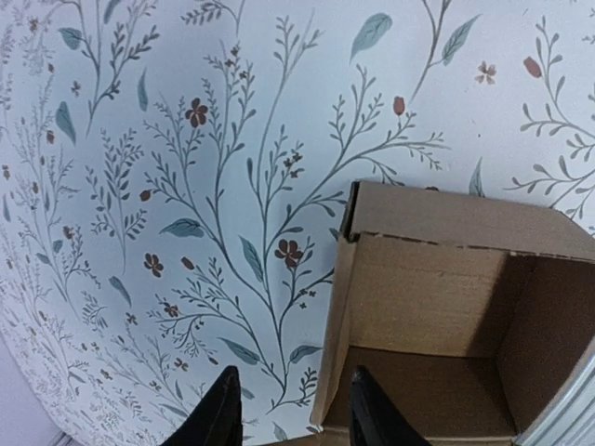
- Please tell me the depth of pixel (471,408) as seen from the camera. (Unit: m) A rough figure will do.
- 0.13 meters.
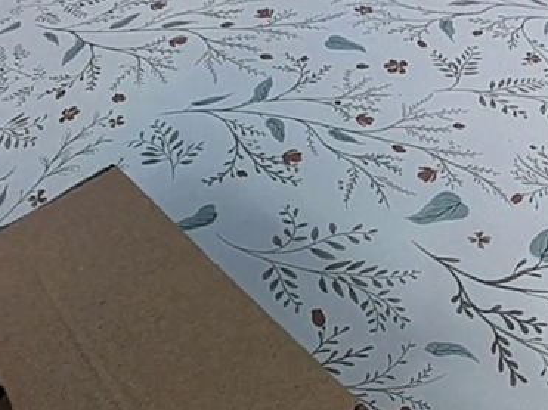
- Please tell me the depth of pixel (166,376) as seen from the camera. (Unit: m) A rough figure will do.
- 0.10 meters.
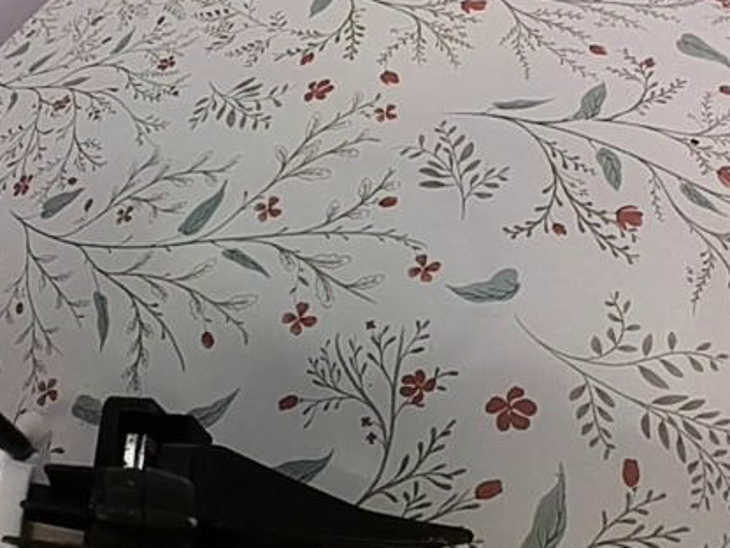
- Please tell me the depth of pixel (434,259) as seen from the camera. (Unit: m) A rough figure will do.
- 0.24 meters.
